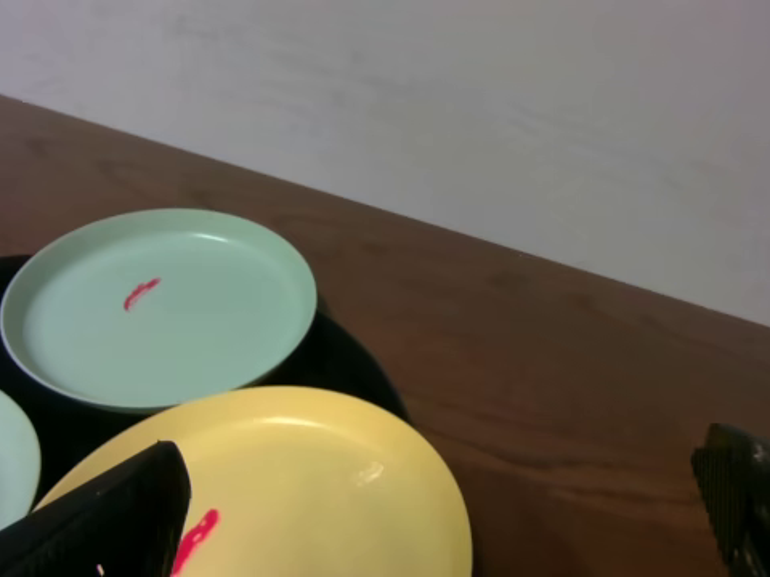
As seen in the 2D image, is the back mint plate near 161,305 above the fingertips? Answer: Yes.
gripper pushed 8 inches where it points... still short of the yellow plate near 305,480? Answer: No.
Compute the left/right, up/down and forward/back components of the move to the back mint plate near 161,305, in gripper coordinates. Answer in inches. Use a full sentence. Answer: The fingertips will meet the back mint plate near 161,305 after a gripper-frame move of 7.1 inches to the left, 3.3 inches down and 9.3 inches forward.
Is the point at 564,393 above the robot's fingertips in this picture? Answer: Yes.
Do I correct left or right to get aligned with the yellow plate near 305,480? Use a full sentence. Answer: Compared with the jaws, the yellow plate near 305,480 is off to the left.
